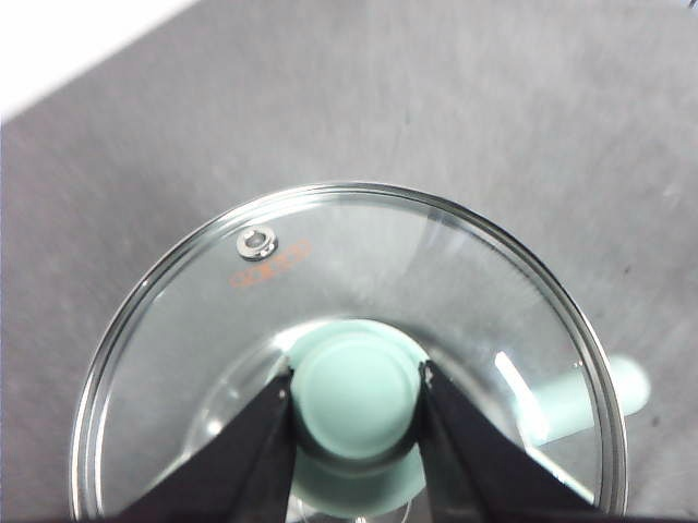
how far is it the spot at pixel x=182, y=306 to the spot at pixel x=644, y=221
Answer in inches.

17.0 in

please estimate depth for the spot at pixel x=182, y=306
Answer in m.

0.162 m

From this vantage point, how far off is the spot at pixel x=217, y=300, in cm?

16.8 cm

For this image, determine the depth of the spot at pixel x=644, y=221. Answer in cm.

45.1 cm

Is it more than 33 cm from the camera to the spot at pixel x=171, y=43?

Yes

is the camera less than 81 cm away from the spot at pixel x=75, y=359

Yes

